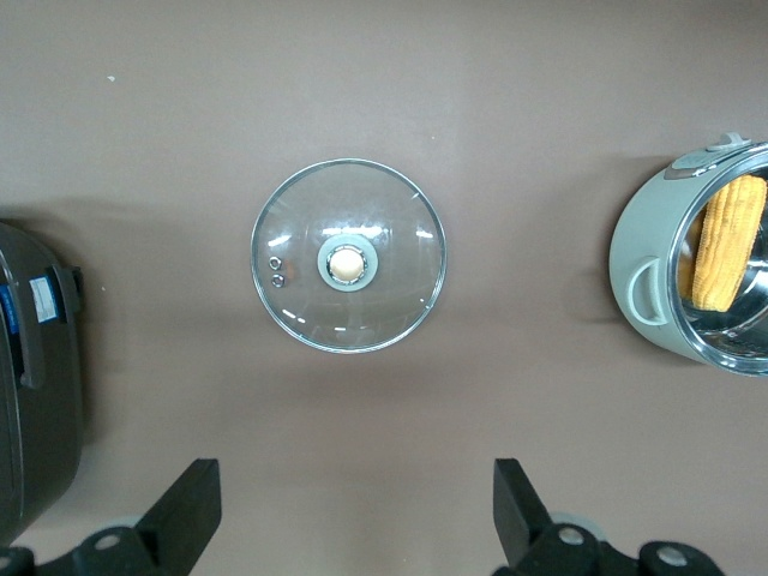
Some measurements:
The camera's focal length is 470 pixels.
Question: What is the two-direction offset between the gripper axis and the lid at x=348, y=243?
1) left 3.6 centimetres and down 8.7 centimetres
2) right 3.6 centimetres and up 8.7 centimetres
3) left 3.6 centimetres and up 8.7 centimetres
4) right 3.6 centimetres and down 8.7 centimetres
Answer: 3

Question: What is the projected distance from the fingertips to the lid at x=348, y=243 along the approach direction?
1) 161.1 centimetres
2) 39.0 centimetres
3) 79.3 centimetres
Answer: 2

